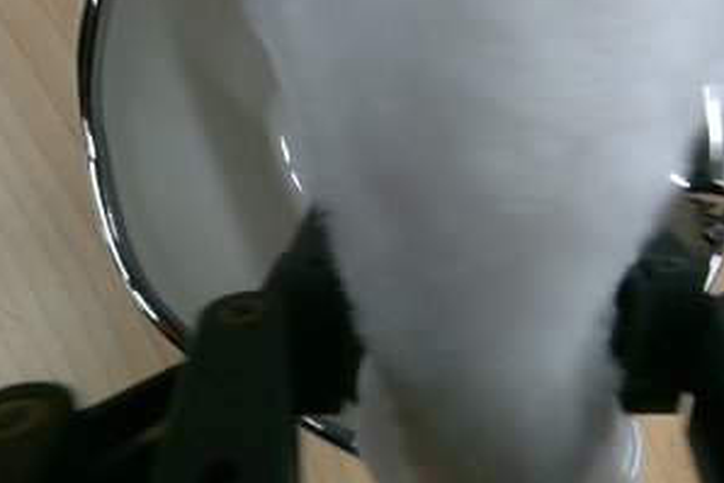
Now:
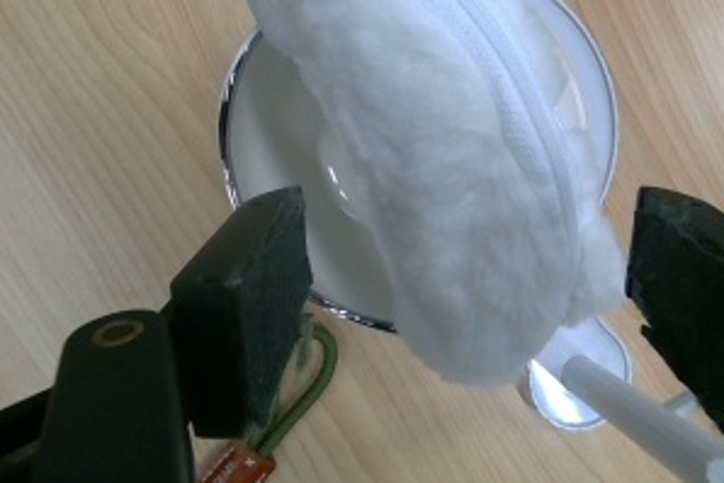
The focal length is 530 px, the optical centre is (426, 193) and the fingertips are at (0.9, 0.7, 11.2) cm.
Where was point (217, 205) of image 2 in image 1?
[86, 190]
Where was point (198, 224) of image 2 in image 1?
[54, 213]
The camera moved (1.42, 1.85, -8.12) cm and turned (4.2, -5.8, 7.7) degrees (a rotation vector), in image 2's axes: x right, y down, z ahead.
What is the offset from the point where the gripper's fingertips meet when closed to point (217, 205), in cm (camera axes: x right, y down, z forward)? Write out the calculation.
Same point in image 1: (86, 190)
Lens distortion: small
Without the rotation = (86, 190) rotated by (-4.2, 5.8, -7.7) degrees = (161, 268)
Parallax in y = 268 - 205 = 63 px
Pixels from centre = 268 - 193 = 75 px
Depth = (focal length * move down - pixels from centre * move ahead) / parallax = (530 * 1.85 - 75 * (-8.12)) / 63 = (980.5 - (-609)) / 63 = 1589.5 / 63 = 25.2 cm
Right of the camera = (x - centre x) * depth / focal length = (217 - 426) * 25.2 / 530 = -9.9 cm
Down from the camera = (y - centre y) * depth / focal length = (205 - 193) * 25.2 / 530 = 0.6 cm
Offset = (right, down, depth) - fingertips = (-9.9, 0.6, 25.2) - (0.9, 0.7, 11.2) = (-10.8, -0.1, 14.0) cm
Is that point where the fingertips would close? no
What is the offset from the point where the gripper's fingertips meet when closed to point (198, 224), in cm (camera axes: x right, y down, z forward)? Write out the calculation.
Same point in image 1: (54, 213)
Lens distortion: small
Without the rotation = (54, 213) rotated by (-4.2, 5.8, -7.7) degrees = (134, 293)
Parallax in y = 293 - 224 = 69 px
Pixels from centre = 293 - 193 = 100 px
Depth = (focal length * move down - pixels from centre * move ahead) / parallax = (530 * 1.85 - 100 * (-8.12)) / 69 = (980.5 - (-812)) / 69 = 1792.5 / 69 = 26.0 cm
Right of the camera = (x - centre x) * depth / focal length = (198 - 426) * 26.0 / 530 = -11.2 cm
Down from the camera = (y - centre y) * depth / focal length = (224 - 193) * 26.0 / 530 = 1.5 cm
Offset = (right, down, depth) - fingertips = (-11.2, 1.5, 26.0) - (0.9, 0.7, 11.2) = (-12.1, 0.8, 14.8) cm
Is that point where the fingertips would close? no
